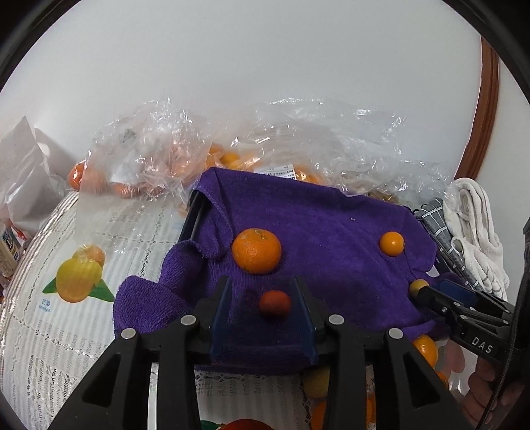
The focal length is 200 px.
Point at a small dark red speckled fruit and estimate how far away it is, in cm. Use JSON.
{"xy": [275, 303], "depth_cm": 13.4}
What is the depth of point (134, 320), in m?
0.09
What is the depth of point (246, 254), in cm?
15.7
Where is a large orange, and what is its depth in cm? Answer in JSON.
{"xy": [256, 250], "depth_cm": 15.8}
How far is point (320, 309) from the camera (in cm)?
8.4
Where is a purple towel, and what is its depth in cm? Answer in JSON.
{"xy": [328, 233], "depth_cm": 23.7}
